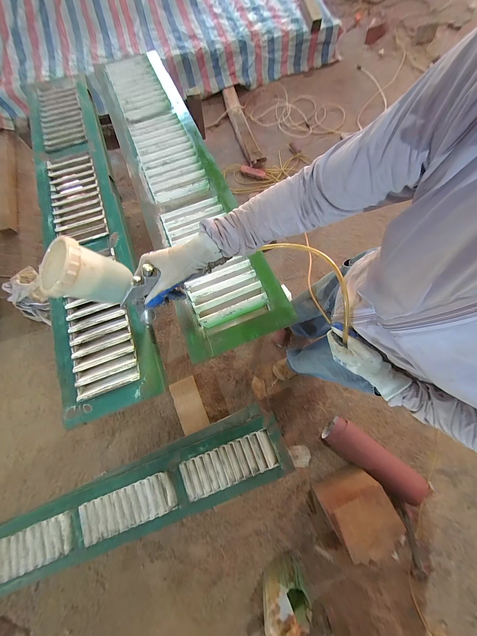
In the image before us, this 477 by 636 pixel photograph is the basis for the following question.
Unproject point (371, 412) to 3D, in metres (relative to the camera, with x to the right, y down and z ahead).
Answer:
(0.765, 0.543, 1.234)

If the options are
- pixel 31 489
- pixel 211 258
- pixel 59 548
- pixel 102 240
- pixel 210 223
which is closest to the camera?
pixel 210 223

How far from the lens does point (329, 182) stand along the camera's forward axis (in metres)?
0.278

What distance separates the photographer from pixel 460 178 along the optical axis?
0.578ft

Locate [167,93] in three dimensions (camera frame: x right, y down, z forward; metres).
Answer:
(-0.334, -1.052, 1.011)

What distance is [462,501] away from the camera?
1.144 metres

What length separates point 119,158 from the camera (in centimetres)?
190.2

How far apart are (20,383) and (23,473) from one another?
513 millimetres

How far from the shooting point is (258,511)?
1148mm

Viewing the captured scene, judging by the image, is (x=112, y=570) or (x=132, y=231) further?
(x=132, y=231)

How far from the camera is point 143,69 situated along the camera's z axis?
1103 mm

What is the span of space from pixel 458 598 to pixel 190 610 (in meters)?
1.267

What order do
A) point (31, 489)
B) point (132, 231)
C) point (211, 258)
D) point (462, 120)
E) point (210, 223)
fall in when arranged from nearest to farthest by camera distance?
point (462, 120) < point (210, 223) < point (211, 258) < point (31, 489) < point (132, 231)

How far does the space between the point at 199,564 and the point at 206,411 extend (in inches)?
28.49

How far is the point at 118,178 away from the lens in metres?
1.896

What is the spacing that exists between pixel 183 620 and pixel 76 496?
0.774m

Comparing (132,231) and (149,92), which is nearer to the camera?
(149,92)

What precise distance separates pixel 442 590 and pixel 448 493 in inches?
15.94

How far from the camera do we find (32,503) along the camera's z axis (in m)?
1.182

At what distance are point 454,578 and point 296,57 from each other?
3650 mm

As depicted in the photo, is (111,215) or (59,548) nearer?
(111,215)

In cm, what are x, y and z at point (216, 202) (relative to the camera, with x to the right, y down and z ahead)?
(-8.0, -42.4, 79.3)

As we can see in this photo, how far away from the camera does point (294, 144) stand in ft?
5.743
